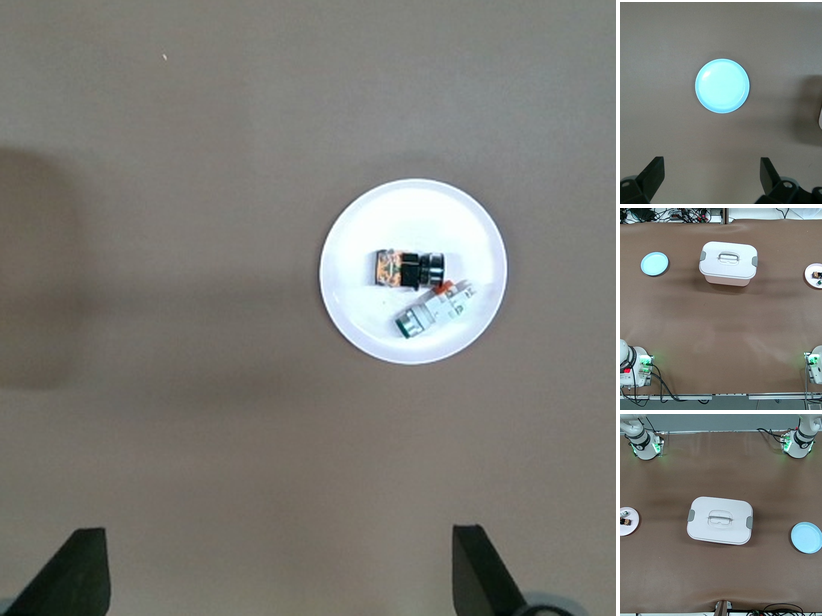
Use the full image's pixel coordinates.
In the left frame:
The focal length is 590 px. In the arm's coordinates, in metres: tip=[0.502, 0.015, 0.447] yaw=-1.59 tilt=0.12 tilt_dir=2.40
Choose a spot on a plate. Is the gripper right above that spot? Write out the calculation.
Plate: at (353, 285)
Spot straight below the gripper: (336, 295)
Gap right in the picture ≈ 0.017 m
Gap up in the picture ≈ 0.009 m
Picture right, in the arm's axes = (cos(yaw), sin(yaw)) = (cos(-1.59), sin(-1.59)) = (-0.019, -1.000)
Picture up, in the arm's axes = (-sin(yaw), cos(yaw)) = (1.000, -0.019)
Move = gap right × picture right + gap up × picture up = 0.017 × (-0.019, -1.000) + 0.009 × (1.000, -0.019) = (0.009, -0.017) m
New position = tip + move = (0.502, 0.015) + (0.009, -0.017) = (0.511, -0.002) m
Distance to move = √(0.009² + (-0.017)²) = 0.019 m
Lined up (within 0.02 m)? 0.019 < 0.02, so yes
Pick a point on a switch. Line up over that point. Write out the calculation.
Switch: at (408, 268)
Spot straight below the gripper: (336, 295)
Gap right in the picture ≈ 0.070 m
Gap up in the picture ≈ 0.028 m
Picture right, in the arm's axes = (cos(yaw), sin(yaw)) = (cos(-1.59), sin(-1.59)) = (-0.019, -1.000)
Picture up, in the arm's axes = (-sin(yaw), cos(yaw)) = (1.000, -0.019)
Move = gap right × picture right + gap up × picture up = 0.070 × (-0.019, -1.000) + 0.028 × (1.000, -0.019) = (0.027, -0.071) m
New position = tip + move = (0.502, 0.015) + (0.027, -0.071) = (0.529, -0.056) m
Distance to move = √(0.027² + (-0.071)²) = 0.076 m
Lined up already (within 0.02 m)? 0.076 ≥ 0.02, so no
